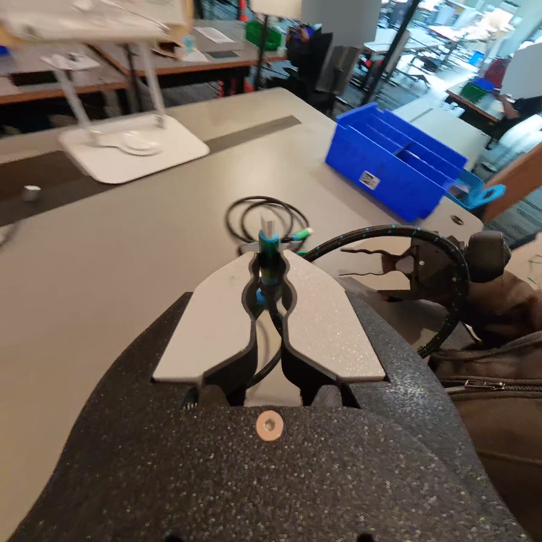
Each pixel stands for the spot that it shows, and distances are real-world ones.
- how far apart the spot at 444,0 and the spot at 451,38
Reply in plain English.
- Around 0.628 m.
- how far apart the spot at 314,387 and the spot at 142,10
Reply in plain English.
- Around 0.581 m.
- how far apart the spot at 179,129 and the spot at 111,40
Reply in plain English.
- Around 0.170 m.
- Check which of the spot at 111,40 and the spot at 179,129 is farther from the camera. Reply in plain English.
- the spot at 179,129
